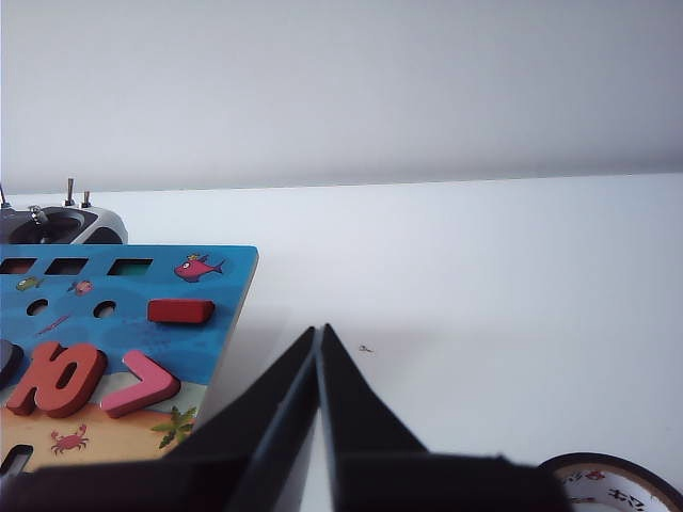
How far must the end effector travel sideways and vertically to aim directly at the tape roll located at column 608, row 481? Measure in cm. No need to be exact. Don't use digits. Right: eleven centimetres / down: eight centimetres.
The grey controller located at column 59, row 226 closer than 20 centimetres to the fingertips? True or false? False.
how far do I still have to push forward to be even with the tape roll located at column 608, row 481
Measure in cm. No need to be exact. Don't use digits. Two centimetres.
